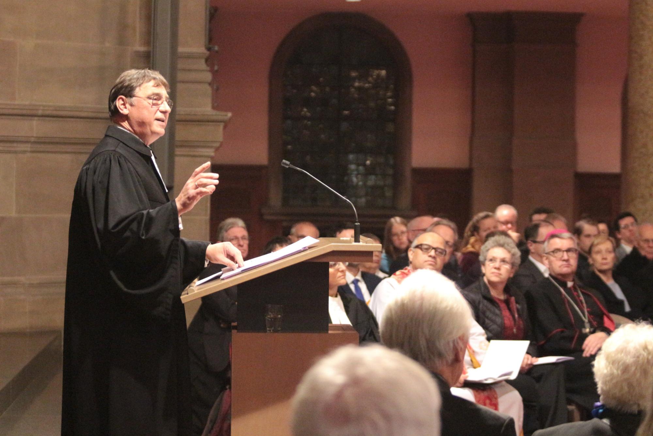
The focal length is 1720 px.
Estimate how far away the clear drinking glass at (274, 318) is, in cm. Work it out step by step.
Endpoints: (274, 304), (273, 332)
Physical span: about 10.4 cm
Span in pixels = sqrt((274 - 273)^2 + (332 - 304)^2) = 28 px
Depth = focal length * physical span / span in pixels = 1720 * 10.4 / 28 = 638.9 cm
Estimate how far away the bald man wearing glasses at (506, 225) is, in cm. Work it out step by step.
Endpoints: (511, 205), (516, 244)
Physical span: about 36.7 cm
Span in pixels = sqrt((516 - 511)^2 + (244 - 205)^2) = 39 px
Depth = focal length * physical span / span in pixels = 1720 * 36.7 / 39 = 1618.6 cm
